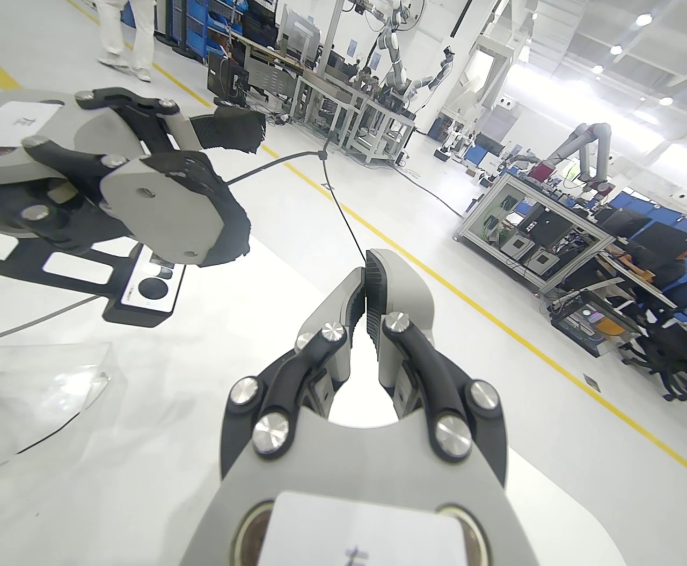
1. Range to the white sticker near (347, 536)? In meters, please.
0.04 meters.
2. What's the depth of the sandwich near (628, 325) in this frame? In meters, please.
Not in the image.
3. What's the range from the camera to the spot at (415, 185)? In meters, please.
4.08 meters.
